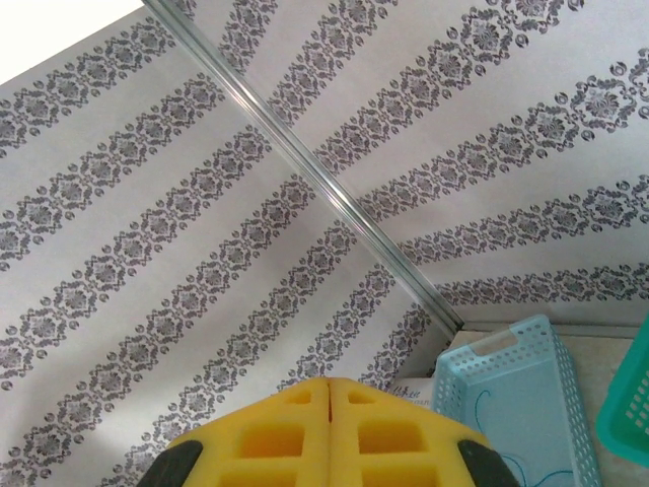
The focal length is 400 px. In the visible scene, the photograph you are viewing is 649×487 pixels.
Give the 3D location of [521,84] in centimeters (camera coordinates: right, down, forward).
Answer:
(23.3, -19.3, 46.7)

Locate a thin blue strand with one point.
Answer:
[520,469]

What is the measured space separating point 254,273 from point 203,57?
0.433 meters

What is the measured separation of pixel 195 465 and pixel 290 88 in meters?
0.745

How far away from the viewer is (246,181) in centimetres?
79.7

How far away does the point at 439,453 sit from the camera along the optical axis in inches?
2.37

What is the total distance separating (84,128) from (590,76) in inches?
29.21

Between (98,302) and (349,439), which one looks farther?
(98,302)

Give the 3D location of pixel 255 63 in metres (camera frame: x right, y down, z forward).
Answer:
(-0.129, -0.342, 0.736)

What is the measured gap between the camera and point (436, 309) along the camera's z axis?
0.930m

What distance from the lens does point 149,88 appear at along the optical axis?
736 mm

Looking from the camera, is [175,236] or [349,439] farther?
[175,236]

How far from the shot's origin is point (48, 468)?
602 millimetres

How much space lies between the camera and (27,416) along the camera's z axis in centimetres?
59.9

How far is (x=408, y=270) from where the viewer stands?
2.974 ft

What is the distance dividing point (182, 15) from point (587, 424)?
0.949 meters

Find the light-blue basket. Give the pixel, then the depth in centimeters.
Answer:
[507,406], 64.2 centimeters

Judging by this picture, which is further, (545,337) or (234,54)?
(234,54)

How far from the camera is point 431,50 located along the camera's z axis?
50.8 centimetres
